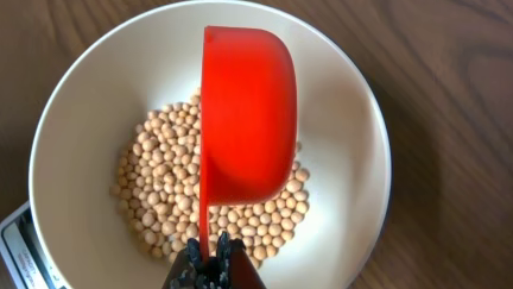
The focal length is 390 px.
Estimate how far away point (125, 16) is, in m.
0.332
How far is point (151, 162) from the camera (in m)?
0.240
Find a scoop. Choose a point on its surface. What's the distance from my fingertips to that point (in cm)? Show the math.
Where the fingertips would meet: pixel (199, 282), depth ≈ 9.5 cm
Scoop: pixel (247, 66), depth ≈ 11.0 cm
Forward = object depth - fingertip depth = 11.0 - 9.5 = 1.5 cm
Right of the fingertips ≈ 1.4 cm
Down from the fingertips ≈ -5.6 cm
Straight-line distance = √(forward² + right² + down²) = √(1.5² + 1.4² + (-5.6)²) = 6.0 cm
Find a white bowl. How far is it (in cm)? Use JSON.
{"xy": [134, 73], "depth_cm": 22.8}
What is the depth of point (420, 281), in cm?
24.0
